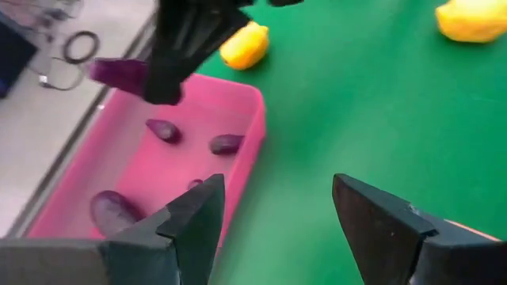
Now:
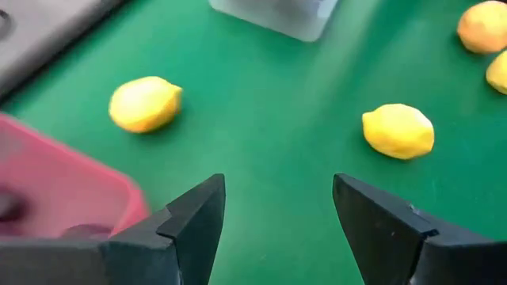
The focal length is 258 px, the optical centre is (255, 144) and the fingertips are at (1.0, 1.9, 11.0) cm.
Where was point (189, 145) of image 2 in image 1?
[282, 72]
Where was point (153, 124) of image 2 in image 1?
[253, 59]
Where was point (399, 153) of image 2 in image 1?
[478, 35]
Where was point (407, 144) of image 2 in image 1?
[487, 23]
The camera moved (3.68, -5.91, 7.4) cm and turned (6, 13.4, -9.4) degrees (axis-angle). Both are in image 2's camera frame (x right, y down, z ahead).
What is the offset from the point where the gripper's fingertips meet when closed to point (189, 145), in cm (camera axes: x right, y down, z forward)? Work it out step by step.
Same point in image 1: (282, 72)
Lens distortion: small
Corrected for the turn = (282, 72) rotated by (-6, -13.4, 9.4) degrees = (231, 101)
Parallax in y = 101 - 145 = -44 px
Pixels from centre = 101 - 144 = -43 px
Depth = (focal length * move down - pixels from centre * move ahead) / parallax = (258 * (-5.91) - (-43) * 7.4) / (-44) = (-1524.78 - (-318.2)) / (-44) = -1206.58 / (-44) = 27.4 cm
Right of the camera = (x - centre x) * depth / focal length = (189 - 255) * 27.4 / 258 = -7.0 cm
Down from the camera = (y - centre y) * depth / focal length = (145 - 144) * 27.4 / 258 = 0.1 cm
Offset = (right, down, depth) - fingertips = (-7.0, 0.1, 27.4) - (1.0, 1.9, 11.0) = (-8.0, -1.8, 16.4) cm
Would closing now pinch that exact spot? no
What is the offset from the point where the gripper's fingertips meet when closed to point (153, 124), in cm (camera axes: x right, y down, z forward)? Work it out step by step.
Same point in image 1: (253, 59)
Lens distortion: small
Corrected for the turn = (253, 59) rotated by (-6, -13.4, 9.4) degrees = (204, 82)
Parallax in x = 204 - 153 = 51 px
Pixels from centre = 204 - 255 = -51 px
Depth = (focal length * move right - pixels from centre * move ahead) / parallax = (258 * 3.68 - (-51) * 7.4) / 51 = (949.44 - (-377.4)) / 51 = 1326.84 / 51 = 26.0 cm
Right of the camera = (x - centre x) * depth / focal length = (153 - 255) * 26.0 / 258 = -10.3 cm
Down from the camera = (y - centre y) * depth / focal length = (124 - 144) * 26.0 / 258 = -2.0 cm
Offset = (right, down, depth) - fingertips = (-10.3, -2.0, 26.0) - (1.0, 1.9, 11.0) = (-11.3, -3.9, 15.0) cm
Would closing now pinch that exact spot? no
